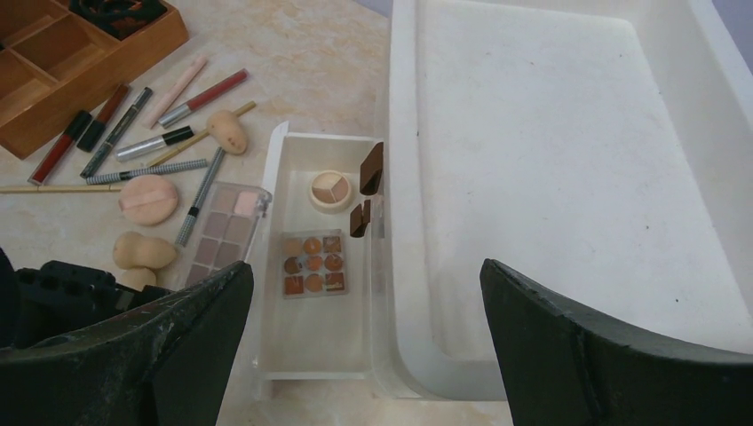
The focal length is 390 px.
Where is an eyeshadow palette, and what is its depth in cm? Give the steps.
Location: (312, 257)
Edge pixels: (311, 232), (315, 295)
Span in pixels = sqrt((315 - 311)^2 + (295 - 232)^2) = 63 px
Actual span: about 7.1 cm
Distance from the camera = focal length * actual span / span in pixels = 390 * 7.1 / 63 = 44.0 cm
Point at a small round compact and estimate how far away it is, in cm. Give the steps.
Location: (330, 193)
Edge pixels: (331, 170), (331, 213)
Span in pixels = 213 - 170 = 43 px
Actual span: about 5.1 cm
Distance from the camera = focal length * actual span / span in pixels = 390 * 5.1 / 43 = 46.3 cm
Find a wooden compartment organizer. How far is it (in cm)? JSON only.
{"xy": [67, 62], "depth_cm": 49.9}
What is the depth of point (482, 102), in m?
0.231
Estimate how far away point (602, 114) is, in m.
0.238
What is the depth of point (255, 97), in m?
0.514
